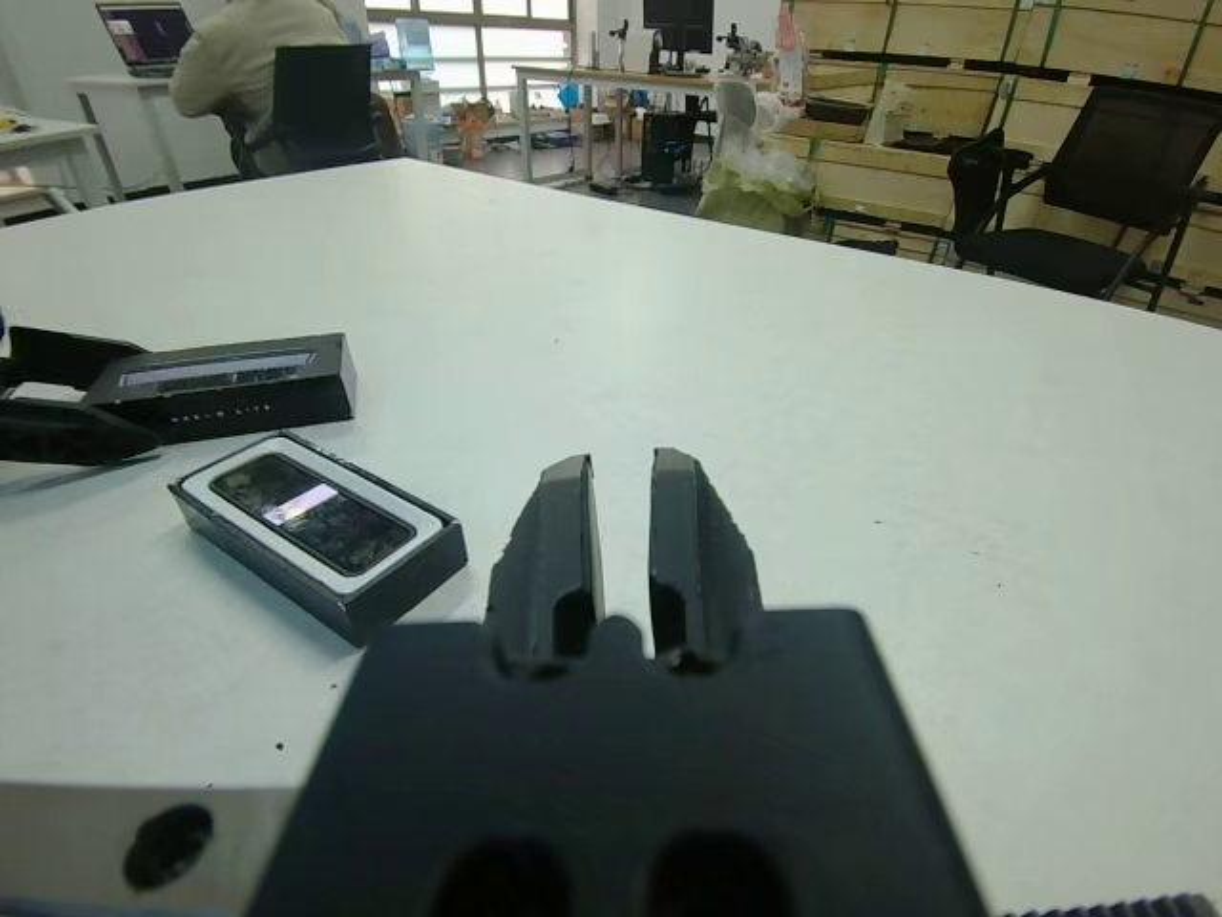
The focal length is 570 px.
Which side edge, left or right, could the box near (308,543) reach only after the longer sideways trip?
right

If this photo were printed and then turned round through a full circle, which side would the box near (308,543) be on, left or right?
left

